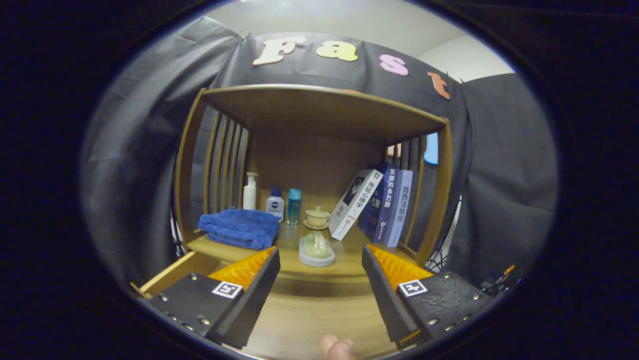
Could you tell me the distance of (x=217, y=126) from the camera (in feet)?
1.073

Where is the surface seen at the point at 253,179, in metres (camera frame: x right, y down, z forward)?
(-0.233, -0.027, 0.517)

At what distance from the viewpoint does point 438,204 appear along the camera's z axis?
0.287 meters

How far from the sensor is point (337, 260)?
12.94 inches

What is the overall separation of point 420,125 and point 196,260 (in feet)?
2.081

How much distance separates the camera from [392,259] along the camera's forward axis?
111 mm

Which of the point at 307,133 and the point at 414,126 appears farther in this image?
the point at 307,133

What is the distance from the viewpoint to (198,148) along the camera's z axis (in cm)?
54.1

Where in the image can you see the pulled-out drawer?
[309, 320]

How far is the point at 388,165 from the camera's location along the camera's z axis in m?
0.433

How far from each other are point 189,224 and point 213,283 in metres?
0.303

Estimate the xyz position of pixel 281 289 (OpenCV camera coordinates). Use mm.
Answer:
(-79, 229, 251)

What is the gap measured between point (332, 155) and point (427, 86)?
33.34 inches

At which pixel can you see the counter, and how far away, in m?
[340,270], 0.285 m

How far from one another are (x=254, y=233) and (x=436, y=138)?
0.936 metres

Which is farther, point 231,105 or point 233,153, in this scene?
point 233,153

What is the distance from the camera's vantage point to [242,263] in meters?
0.102

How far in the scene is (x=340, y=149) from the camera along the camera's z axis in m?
0.609

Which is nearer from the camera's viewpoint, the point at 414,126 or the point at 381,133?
the point at 414,126
